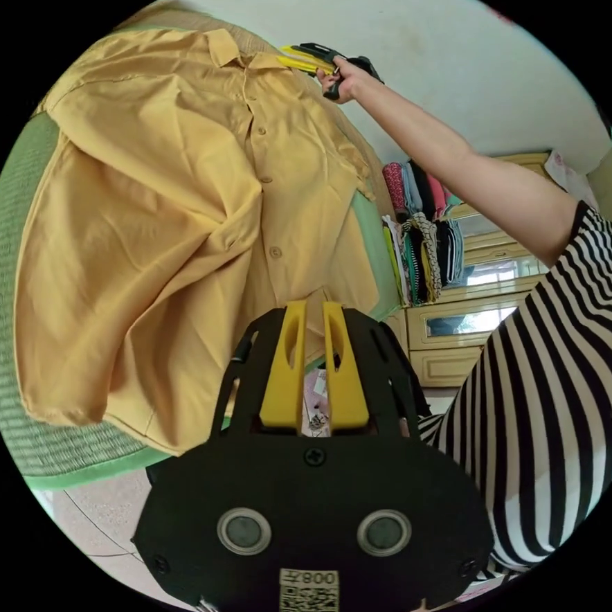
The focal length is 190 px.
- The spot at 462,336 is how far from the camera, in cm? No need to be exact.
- I'd say 108 centimeters.
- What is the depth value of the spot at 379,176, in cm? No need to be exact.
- 78 centimeters, roughly.
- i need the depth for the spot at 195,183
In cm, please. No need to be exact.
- 13 centimeters or so.
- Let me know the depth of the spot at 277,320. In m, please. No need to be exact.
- Roughly 0.10 meters.
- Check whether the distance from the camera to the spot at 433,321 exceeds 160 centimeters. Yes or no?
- No
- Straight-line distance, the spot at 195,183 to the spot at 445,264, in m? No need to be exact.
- Looks like 1.05 meters.
